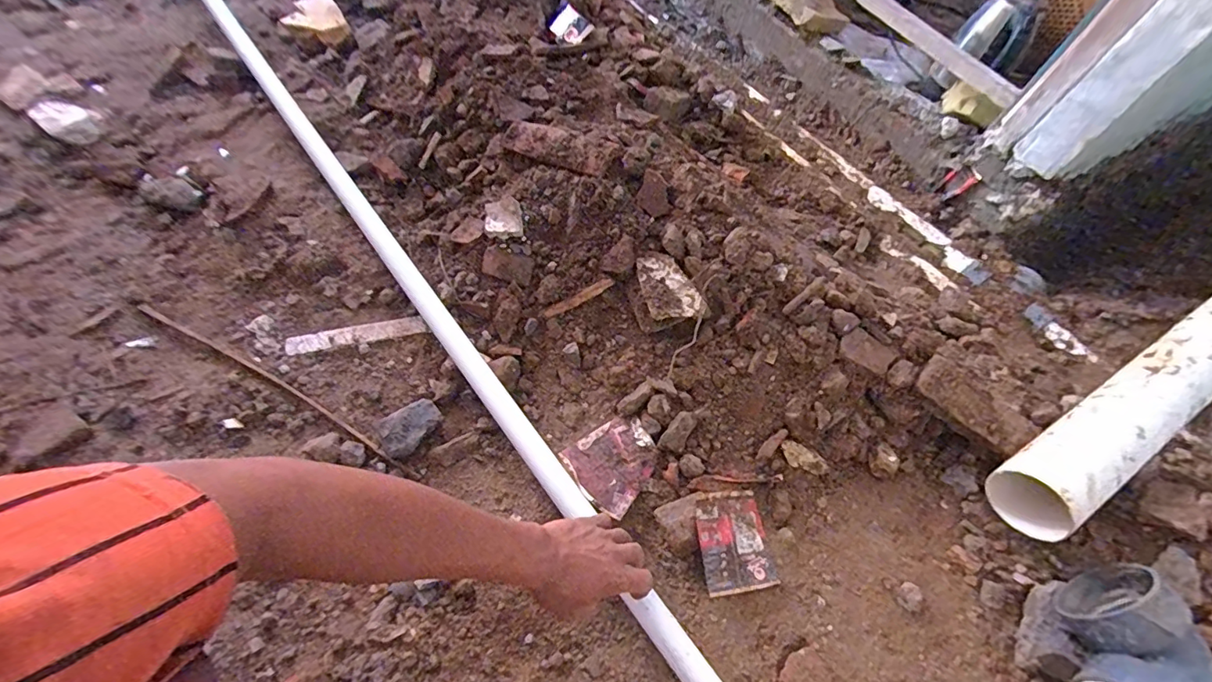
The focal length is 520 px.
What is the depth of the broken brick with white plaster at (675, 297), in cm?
70.5
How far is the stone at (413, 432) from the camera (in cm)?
63.5
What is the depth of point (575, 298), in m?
0.71
